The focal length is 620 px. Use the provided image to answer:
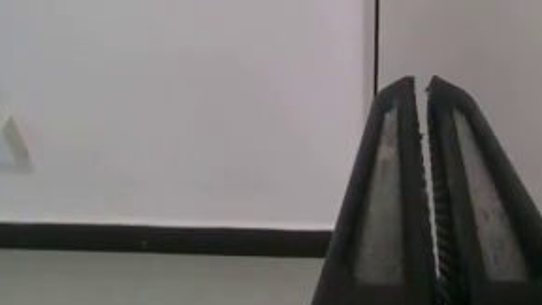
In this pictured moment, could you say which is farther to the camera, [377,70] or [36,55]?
[36,55]

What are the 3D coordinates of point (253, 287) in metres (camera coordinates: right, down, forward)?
(-0.023, 0.209, 0.998)

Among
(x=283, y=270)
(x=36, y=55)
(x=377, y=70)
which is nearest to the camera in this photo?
(x=377, y=70)

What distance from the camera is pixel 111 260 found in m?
1.066

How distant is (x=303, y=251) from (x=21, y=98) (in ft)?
1.519

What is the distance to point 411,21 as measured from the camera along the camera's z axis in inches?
16.96

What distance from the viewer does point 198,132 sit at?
88.3 cm

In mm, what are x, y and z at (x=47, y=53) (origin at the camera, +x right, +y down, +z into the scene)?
(-273, -125, 823)

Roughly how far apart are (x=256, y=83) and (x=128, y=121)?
195 mm

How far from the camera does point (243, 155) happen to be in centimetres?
89.9

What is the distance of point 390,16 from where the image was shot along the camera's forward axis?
430 millimetres

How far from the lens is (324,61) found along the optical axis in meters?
0.770

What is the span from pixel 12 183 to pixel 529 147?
0.781m

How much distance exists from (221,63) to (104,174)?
28.3 cm

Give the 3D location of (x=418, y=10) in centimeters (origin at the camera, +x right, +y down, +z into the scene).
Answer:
(10.5, -10.1, 42.4)

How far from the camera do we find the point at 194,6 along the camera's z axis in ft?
2.450

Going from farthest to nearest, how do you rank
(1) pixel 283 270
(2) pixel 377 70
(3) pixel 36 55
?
(1) pixel 283 270
(3) pixel 36 55
(2) pixel 377 70

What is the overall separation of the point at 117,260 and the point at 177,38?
0.442 meters

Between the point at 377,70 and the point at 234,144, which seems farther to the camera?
the point at 234,144

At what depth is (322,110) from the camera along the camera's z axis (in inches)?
32.39

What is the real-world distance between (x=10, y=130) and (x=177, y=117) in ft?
0.758

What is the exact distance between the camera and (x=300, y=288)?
0.981 metres
